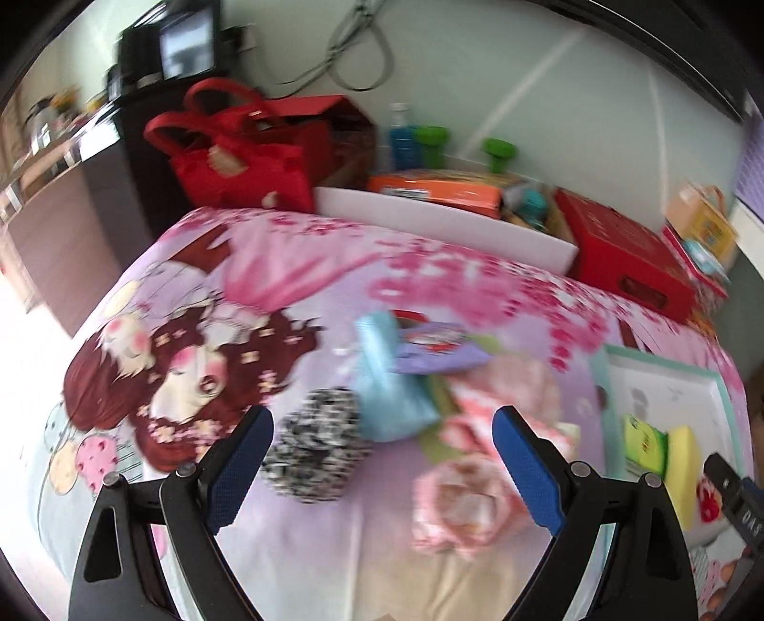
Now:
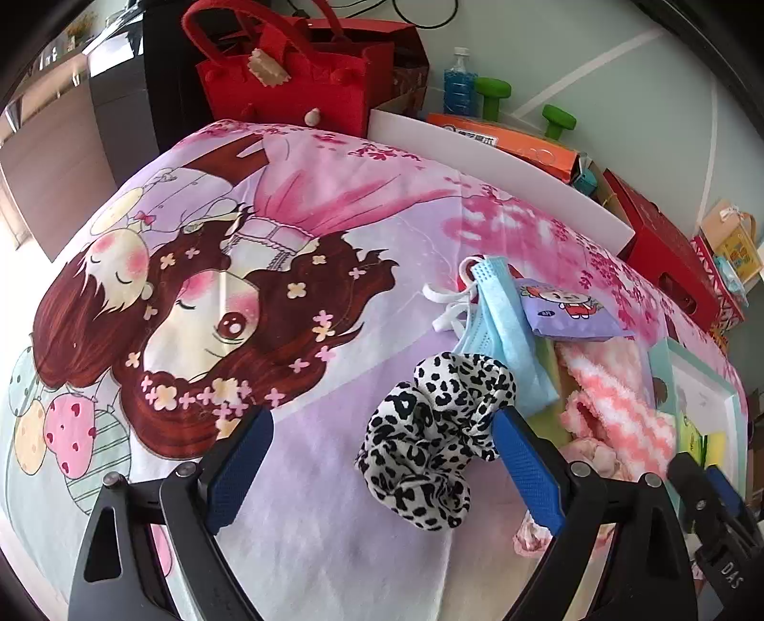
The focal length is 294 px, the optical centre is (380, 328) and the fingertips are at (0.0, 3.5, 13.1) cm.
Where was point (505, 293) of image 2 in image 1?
[381, 343]
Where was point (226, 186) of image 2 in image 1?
[202, 276]
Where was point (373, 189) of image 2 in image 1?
[312, 266]
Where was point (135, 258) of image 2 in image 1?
[139, 338]
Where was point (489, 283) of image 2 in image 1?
[368, 339]
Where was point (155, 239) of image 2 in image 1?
[152, 323]
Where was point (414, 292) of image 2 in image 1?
[334, 349]
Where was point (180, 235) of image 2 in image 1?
[170, 320]
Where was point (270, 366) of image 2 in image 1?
[233, 410]
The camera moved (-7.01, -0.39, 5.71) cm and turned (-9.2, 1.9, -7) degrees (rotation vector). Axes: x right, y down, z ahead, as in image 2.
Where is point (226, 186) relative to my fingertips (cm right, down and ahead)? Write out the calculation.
In image 1: (202, 276)
Lens distortion: too large to triangulate
Estimated depth ≈ 22.1 cm
Right of the camera ≈ -14.2 cm
Down from the camera ≈ -13.1 cm
From the fingertips = (right, down, depth) - fingertips = (-14.2, -13.1, 22.1) - (0.0, 3.5, 13.1) = (-14.2, -16.6, 9.0) cm
Between the fingers? no
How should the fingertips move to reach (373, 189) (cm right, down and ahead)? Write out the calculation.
In image 1: (312, 266)
Lens distortion: small
With the camera's turn undone = (312, 266) rotated by (9.2, -1.9, 7) degrees = (309, 205)
Disparity in x = 309 - 373 = -64 px
Pixels from centre = 309 - 380 = -71 px
Depth = (focal length × move right - pixels from centre × move ahead) / disparity = (294 × (-7.01) - (-71) × 5.71) / (-64) = (-2060.94 - (-405.41)) / (-64) = -1655.53 / (-64) = 25.9 cm
Right of the camera ≈ -0.7 cm
Down from the camera ≈ -13.3 cm
From the fingertips = (right, down, depth) - fingertips = (-0.7, -13.3, 25.9) - (0.0, 3.5, 13.1) = (-0.7, -16.8, 12.8) cm
Between the fingers? no
